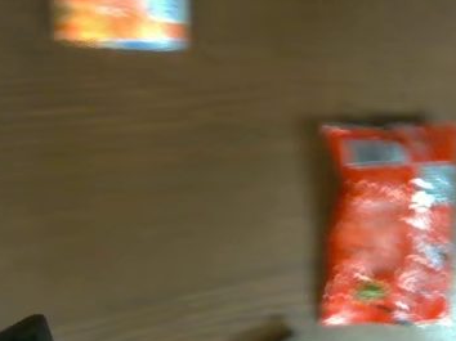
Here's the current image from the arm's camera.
need width of the red snack bag at (396, 161)
Measure in centimeters. Somewhere near 9.5 centimetres.
Let me know the depth of the orange pack at (121, 8). Measure in centimeters. The depth is 27.1 centimetres.
how long is the red snack bag at (396, 161) actually, not in the image
Measure in centimeters. Best guess, 15.9 centimetres.
distance camera the red snack bag at (396, 161)
Measure in centimeters. That's 30.7 centimetres.
